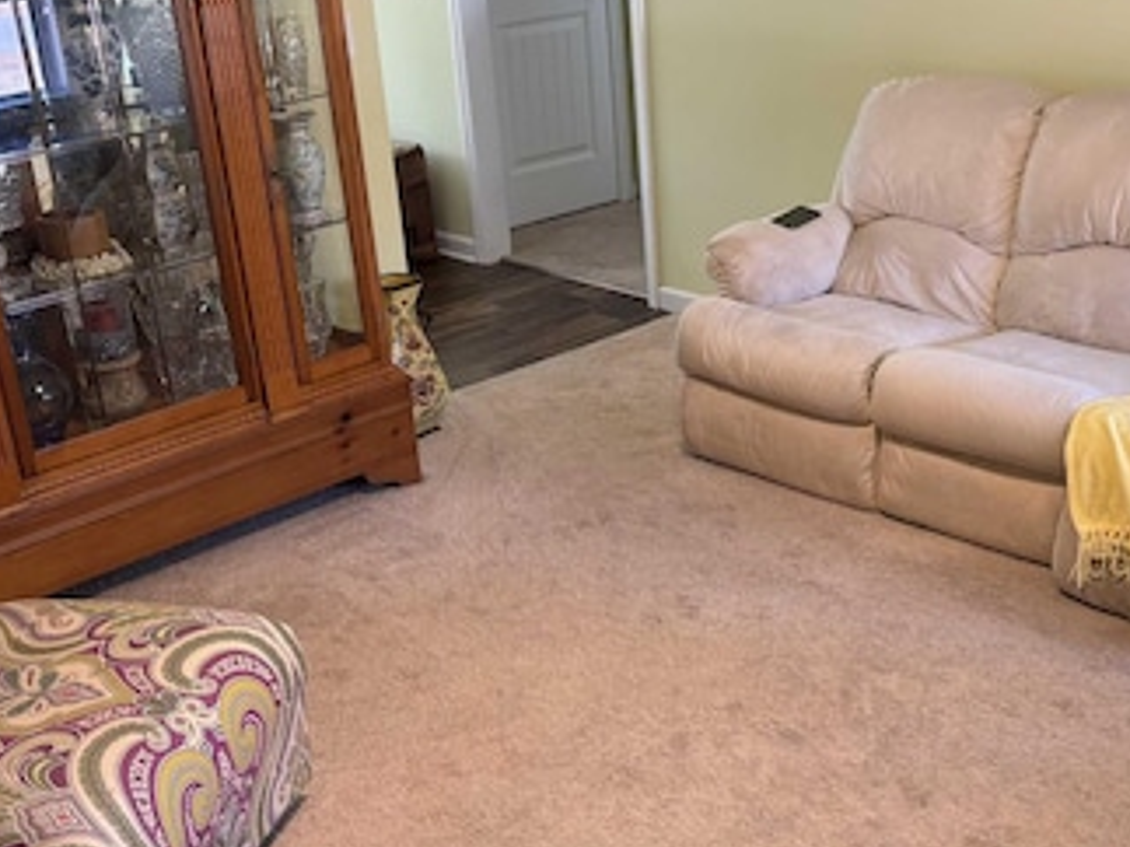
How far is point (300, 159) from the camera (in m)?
4.059
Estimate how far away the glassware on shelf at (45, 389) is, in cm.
368.2
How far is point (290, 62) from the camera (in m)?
3.955
